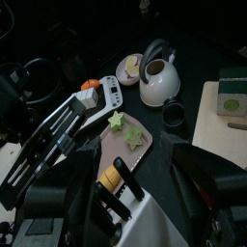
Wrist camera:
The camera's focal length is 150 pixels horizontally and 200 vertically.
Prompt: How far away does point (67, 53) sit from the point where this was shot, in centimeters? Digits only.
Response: 62.9

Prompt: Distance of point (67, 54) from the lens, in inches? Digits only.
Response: 24.8

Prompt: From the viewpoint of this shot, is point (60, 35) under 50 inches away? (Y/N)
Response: Y

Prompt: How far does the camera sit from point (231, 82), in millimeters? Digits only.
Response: 338

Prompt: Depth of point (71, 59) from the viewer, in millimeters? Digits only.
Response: 631

